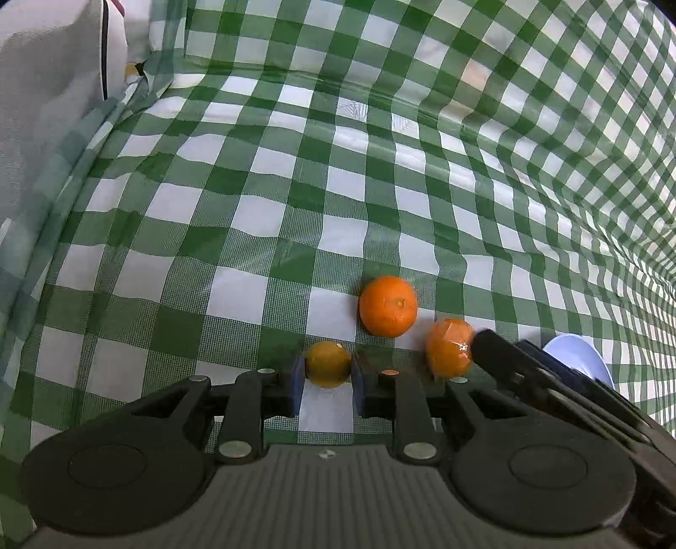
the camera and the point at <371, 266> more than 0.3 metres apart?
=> No
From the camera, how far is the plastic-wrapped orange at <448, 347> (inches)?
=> 7.5 inches
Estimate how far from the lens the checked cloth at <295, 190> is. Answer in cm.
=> 22.9 centimetres
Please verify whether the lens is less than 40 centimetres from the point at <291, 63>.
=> Yes
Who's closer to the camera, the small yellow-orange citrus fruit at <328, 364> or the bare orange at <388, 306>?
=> The small yellow-orange citrus fruit
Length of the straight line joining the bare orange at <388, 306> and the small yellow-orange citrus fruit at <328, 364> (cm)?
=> 6.3 centimetres
